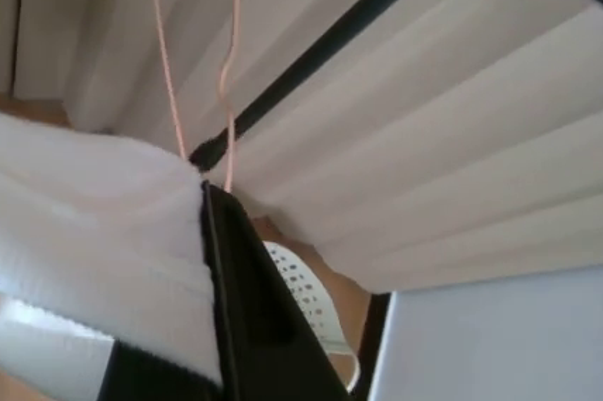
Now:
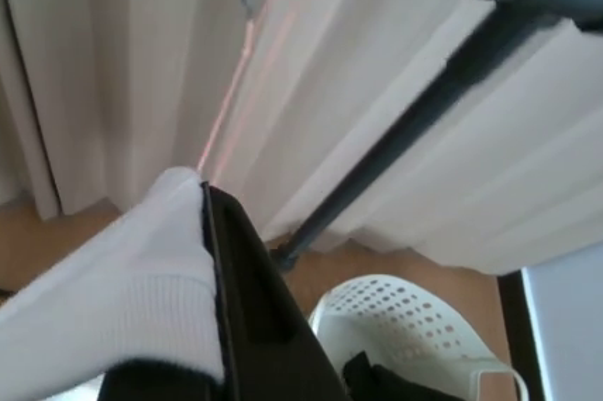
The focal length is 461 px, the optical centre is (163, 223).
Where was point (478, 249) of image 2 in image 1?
[367, 262]
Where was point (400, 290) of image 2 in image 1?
[293, 269]
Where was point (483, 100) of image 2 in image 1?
[420, 116]
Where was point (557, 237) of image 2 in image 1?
[429, 270]
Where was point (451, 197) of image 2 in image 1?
[363, 204]
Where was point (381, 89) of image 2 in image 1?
[344, 71]
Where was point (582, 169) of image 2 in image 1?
[469, 212]
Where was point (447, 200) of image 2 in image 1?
[359, 205]
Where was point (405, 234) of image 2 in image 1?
[314, 227]
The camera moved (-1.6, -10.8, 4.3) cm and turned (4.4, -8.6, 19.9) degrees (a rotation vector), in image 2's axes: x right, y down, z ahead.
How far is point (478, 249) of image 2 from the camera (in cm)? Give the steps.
Same point in image 1: (367, 262)
Lens distortion: small
With the camera's turn undone = (367, 262) rotated by (-4.4, 8.6, -19.9) degrees = (464, 211)
Disparity in y = 211 - 249 = -38 px
Pixels from centre = 211 - 223 = -12 px
Depth = (focal length * move down - pixels from centre * move ahead) / disparity = (461 * (-10.8) - (-12) * 4.3) / (-38) = (-4978.8 - (-51.6)) / (-38) = -4927.2 / (-38) = 129.7 cm
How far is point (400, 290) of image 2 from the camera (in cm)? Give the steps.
Same point in image 1: (293, 269)
Lens distortion: small
With the camera's turn undone = (293, 269) rotated by (-4.4, 8.6, -19.9) degrees = (386, 245)
Disparity in y = 245 - 290 = -45 px
Pixels from centre = 245 - 223 = 22 px
Depth = (focal length * move down - pixels from centre * move ahead) / disparity = (461 * (-10.8) - 22 * 4.3) / (-45) = (-4978.8 - 94.6) / (-45) = -5073.4 / (-45) = 112.7 cm
